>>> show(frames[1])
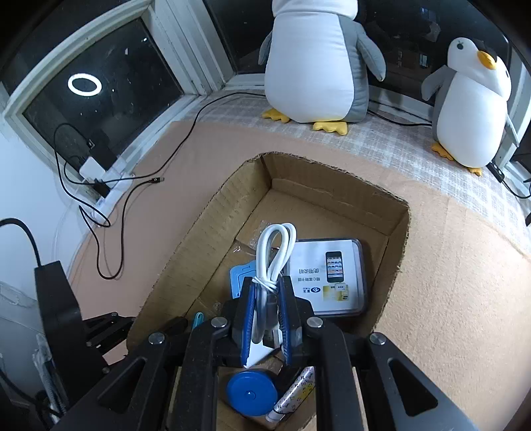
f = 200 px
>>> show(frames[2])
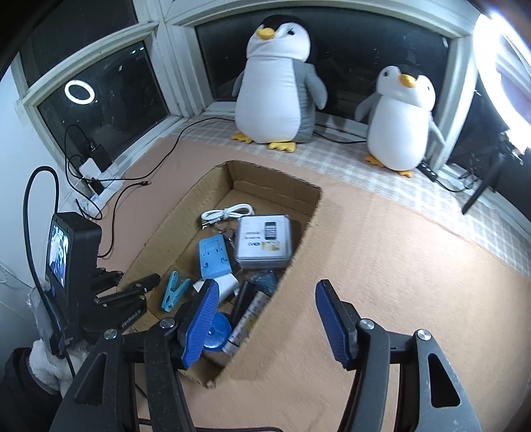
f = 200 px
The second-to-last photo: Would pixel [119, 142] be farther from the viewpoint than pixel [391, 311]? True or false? true
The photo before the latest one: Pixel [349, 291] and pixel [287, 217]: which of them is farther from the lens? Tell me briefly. Probably pixel [287, 217].
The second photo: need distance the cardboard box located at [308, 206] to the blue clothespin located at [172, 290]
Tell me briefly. It's about 0.224 m.
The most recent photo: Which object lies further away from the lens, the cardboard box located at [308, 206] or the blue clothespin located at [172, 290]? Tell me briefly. I'd go with the cardboard box.
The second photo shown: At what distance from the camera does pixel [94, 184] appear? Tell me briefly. Close to 0.358 m.
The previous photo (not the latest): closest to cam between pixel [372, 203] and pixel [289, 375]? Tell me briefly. Pixel [289, 375].
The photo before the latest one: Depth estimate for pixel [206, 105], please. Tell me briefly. 0.405 m, roughly.
